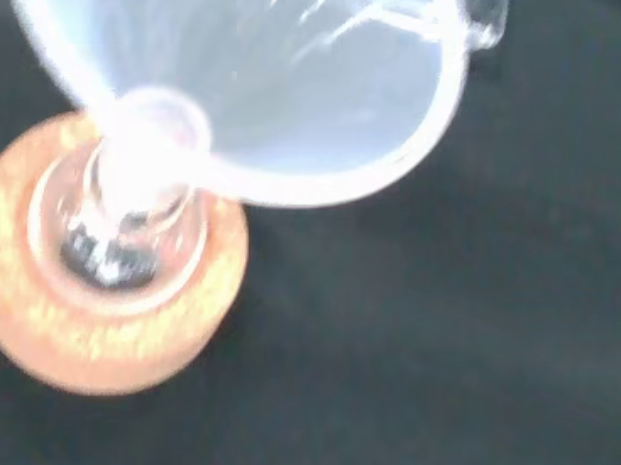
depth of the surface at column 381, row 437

329 mm

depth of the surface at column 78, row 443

300 mm

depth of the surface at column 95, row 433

303 mm

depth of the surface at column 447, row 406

340 mm

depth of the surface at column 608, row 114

411 mm

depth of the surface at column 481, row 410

343 mm

